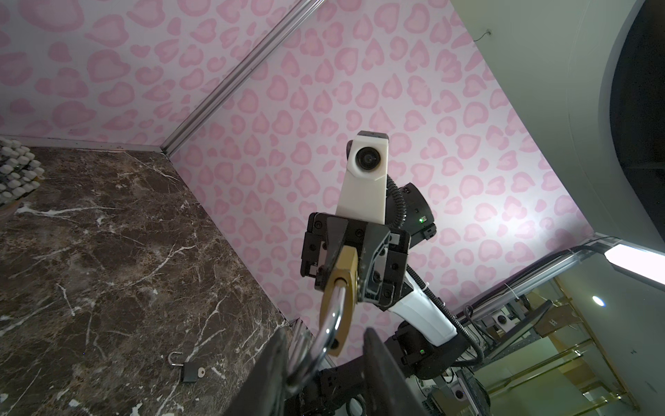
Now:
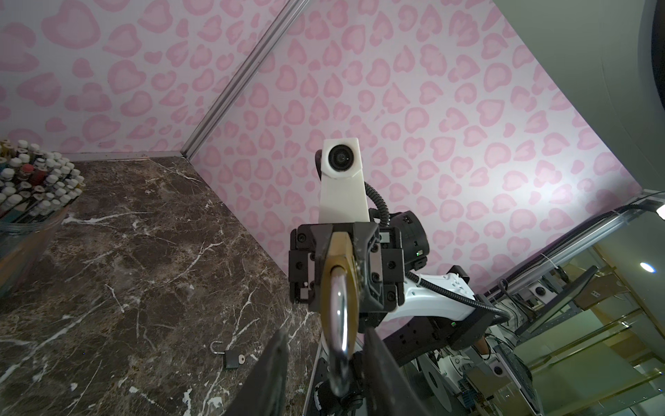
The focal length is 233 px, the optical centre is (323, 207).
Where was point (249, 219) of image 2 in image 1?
[226, 223]
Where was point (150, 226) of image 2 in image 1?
[117, 223]
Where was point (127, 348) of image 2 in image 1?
[73, 356]
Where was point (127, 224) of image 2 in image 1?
[91, 220]
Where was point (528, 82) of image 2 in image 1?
[502, 123]
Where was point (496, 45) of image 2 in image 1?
[476, 86]
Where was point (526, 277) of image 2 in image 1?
[490, 304]
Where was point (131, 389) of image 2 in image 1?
[71, 402]
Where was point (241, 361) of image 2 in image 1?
[201, 374]
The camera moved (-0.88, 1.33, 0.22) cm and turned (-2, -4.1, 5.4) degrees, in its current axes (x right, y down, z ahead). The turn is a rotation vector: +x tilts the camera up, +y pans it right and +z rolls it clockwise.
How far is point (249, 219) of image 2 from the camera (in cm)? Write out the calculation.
Same point in image 1: (226, 223)
Lens distortion: small
With the camera's turn undone = (226, 223) rotated by (2, 4.1, -5.4) degrees = (247, 223)
Shift in y = 223 − 219 = 4 px, too small to triangulate
Depth by eye ≈ 86.7 cm
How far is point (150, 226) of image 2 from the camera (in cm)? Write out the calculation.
Same point in image 1: (117, 223)
Lens distortion: small
With the camera's turn undone = (117, 223) rotated by (2, 4.1, -5.4) degrees = (147, 232)
Shift in y = 232 − 226 = 6 px, too small to triangulate
Depth by eye ≈ 52.5 cm
